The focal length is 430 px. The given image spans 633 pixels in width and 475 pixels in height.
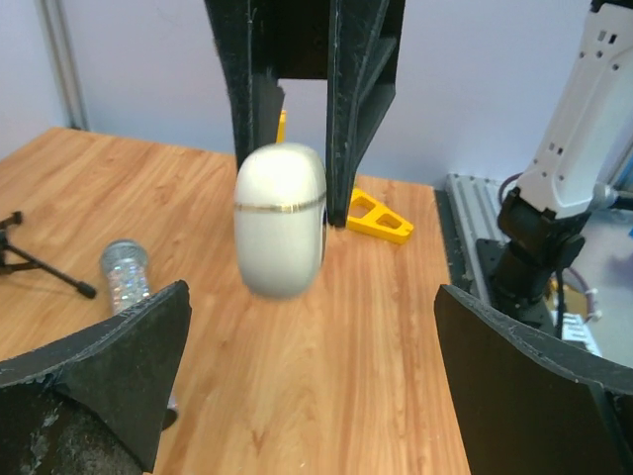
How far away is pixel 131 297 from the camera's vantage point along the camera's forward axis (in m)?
0.432

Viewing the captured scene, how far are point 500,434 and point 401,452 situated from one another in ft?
1.045

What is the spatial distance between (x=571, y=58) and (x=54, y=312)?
0.810m

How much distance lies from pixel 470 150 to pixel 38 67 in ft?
2.532

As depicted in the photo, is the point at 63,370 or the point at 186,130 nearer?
the point at 63,370

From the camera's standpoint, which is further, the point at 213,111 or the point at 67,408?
the point at 213,111

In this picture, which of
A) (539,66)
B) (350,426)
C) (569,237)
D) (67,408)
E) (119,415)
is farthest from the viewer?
(539,66)

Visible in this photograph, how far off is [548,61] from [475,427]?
29.11 inches

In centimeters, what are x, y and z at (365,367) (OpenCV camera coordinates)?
(5.1, 13.7, 44.7)

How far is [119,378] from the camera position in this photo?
0.094 metres

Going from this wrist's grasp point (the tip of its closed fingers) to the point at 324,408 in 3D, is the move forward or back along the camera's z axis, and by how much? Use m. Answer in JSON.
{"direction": "forward", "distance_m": 0.255}

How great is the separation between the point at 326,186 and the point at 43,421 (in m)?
0.096

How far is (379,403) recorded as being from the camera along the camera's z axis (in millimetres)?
415

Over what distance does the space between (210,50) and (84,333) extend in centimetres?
73.5

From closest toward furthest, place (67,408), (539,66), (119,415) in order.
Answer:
(67,408) → (119,415) → (539,66)

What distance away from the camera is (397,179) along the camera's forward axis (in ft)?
2.750

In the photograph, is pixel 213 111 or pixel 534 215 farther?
pixel 213 111

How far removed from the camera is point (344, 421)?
397mm

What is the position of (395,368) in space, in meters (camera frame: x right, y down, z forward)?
(0.083, 0.138, 0.450)

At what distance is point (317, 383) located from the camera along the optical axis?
42.5 cm

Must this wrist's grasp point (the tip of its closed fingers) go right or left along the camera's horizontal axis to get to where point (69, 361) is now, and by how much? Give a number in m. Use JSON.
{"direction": "left", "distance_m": 0.045}

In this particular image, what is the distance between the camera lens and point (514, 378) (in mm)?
92

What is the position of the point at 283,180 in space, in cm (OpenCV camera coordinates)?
(-0.9, -1.5, 11.1)

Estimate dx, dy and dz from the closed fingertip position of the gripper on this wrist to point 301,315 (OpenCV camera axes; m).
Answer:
(-0.017, 0.071, 0.345)

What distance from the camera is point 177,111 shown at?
2.648ft

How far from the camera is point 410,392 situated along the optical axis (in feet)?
1.406

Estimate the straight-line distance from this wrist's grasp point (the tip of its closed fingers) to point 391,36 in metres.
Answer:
0.102
